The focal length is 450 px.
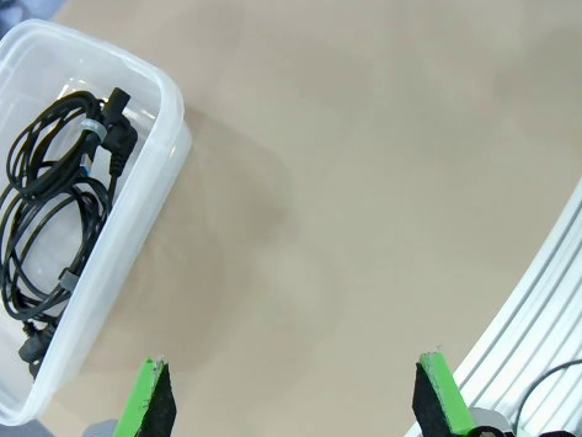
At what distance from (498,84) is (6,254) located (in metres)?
0.52

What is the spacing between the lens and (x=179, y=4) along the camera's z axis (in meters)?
0.44

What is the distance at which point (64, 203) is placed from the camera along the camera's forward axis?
16.03 inches

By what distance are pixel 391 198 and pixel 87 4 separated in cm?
41.5

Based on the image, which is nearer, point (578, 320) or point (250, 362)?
point (250, 362)

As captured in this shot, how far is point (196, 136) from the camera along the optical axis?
0.43 meters

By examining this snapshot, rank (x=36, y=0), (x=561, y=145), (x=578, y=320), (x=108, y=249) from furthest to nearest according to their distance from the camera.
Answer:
(x=36, y=0), (x=578, y=320), (x=561, y=145), (x=108, y=249)

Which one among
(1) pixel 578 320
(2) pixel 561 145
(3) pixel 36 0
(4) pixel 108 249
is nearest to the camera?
(4) pixel 108 249

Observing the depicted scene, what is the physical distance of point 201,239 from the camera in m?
0.42

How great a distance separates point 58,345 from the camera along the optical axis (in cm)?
30.4

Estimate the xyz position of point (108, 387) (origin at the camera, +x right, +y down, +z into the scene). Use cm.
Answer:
(-19.0, 17.2, 41.3)

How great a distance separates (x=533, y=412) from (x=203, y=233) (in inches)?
19.42

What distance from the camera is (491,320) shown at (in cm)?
38.7

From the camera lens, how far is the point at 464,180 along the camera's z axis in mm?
400

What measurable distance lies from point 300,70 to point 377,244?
7.21 inches

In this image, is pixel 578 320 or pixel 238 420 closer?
pixel 238 420

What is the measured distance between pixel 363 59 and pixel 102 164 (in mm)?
272

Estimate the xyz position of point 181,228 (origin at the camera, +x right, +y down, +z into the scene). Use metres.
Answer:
(-0.105, 0.009, 0.420)

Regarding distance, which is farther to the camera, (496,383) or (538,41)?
(496,383)

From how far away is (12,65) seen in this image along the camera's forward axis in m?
0.35

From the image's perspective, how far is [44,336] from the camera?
38.0 centimetres

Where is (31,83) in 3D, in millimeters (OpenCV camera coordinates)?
(-263, -142, 388)
